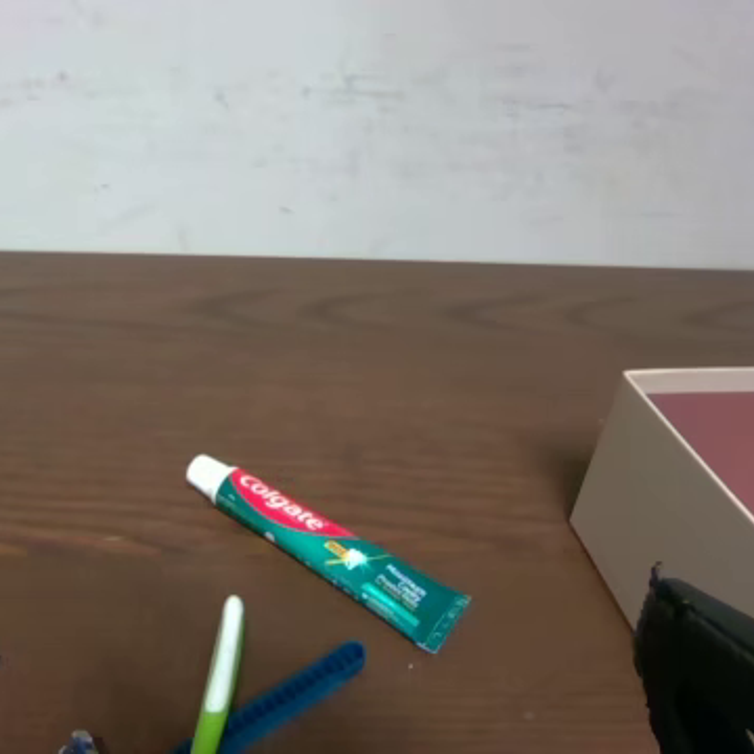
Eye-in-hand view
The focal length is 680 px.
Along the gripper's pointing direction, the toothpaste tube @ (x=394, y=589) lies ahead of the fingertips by 14.9 centimetres.
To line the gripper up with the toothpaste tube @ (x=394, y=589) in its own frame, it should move 4.1 centimetres to the right and 13.5 centimetres down.
